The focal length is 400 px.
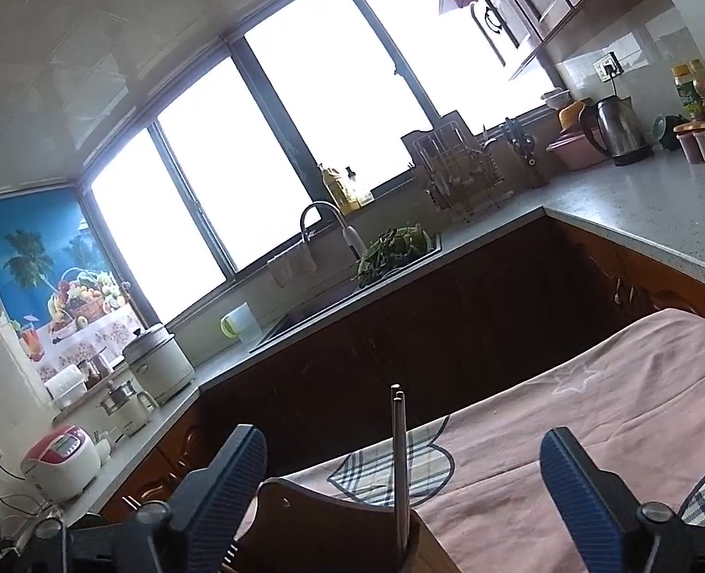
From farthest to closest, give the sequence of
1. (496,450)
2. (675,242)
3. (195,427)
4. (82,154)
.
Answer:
(82,154) → (195,427) → (675,242) → (496,450)

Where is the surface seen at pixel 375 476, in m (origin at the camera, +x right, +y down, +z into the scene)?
(0.025, 0.233, 0.459)

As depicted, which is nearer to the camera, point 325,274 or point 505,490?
point 505,490

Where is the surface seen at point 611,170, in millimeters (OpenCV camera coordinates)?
(786, -380, 1028)

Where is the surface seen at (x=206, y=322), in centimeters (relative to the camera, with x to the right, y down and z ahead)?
(-80.2, 18.5, 209.8)

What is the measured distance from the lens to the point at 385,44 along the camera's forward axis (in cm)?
173.0

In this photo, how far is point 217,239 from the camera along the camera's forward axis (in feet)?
7.047

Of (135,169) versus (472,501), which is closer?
(472,501)

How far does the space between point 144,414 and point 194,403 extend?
0.241m

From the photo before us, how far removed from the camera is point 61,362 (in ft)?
5.247

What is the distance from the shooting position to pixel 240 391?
1.459 m

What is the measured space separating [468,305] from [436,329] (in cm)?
13.0

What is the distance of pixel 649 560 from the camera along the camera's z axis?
4.5cm

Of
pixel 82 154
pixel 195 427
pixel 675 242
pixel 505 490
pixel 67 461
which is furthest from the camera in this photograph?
pixel 82 154

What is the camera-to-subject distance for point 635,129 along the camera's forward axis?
0.962m

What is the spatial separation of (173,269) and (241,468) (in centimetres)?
240.4

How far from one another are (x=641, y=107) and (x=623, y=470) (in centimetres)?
132.4

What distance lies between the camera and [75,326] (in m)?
1.778

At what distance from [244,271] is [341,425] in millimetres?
1059

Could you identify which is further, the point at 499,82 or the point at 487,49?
the point at 499,82

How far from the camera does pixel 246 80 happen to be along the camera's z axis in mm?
1895

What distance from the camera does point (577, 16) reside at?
0.781 metres

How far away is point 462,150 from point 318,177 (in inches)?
30.32
